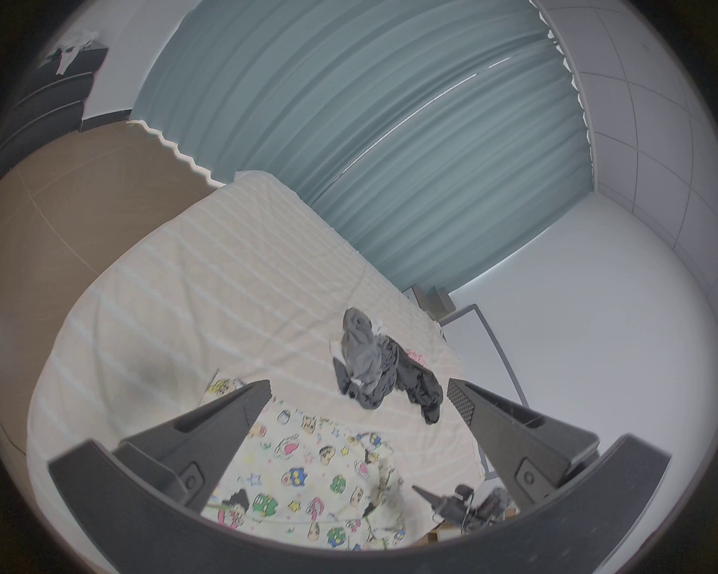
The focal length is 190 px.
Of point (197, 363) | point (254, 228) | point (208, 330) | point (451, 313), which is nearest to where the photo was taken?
point (197, 363)

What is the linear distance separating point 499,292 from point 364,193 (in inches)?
61.52

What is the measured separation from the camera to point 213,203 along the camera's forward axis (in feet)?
1.665

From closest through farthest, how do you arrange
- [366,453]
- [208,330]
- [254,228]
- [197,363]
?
[197,363]
[208,330]
[366,453]
[254,228]

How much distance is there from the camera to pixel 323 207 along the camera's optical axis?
132.3 centimetres

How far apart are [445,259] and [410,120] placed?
123.0cm

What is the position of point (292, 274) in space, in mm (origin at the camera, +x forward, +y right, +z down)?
(640, -225, -42)

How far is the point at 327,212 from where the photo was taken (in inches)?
53.20

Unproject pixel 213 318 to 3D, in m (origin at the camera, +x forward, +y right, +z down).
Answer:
(0.350, -0.308, 0.067)

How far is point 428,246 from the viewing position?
1627 millimetres

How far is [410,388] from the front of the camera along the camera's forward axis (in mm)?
709

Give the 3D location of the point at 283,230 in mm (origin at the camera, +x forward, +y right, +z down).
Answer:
(740, -304, -229)

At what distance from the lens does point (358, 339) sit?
0.616 m

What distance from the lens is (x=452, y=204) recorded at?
135.5 centimetres

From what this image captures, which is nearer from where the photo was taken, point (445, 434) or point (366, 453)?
point (366, 453)

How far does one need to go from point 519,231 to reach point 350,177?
5.541ft

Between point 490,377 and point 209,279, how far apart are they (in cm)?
183.3

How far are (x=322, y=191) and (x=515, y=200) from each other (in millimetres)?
1611

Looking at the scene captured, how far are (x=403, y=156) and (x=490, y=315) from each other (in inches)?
61.56

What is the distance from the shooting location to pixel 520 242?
161.6cm

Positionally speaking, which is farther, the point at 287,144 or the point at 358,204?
the point at 358,204

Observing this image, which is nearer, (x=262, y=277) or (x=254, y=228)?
(x=262, y=277)

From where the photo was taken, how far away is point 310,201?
128.5cm
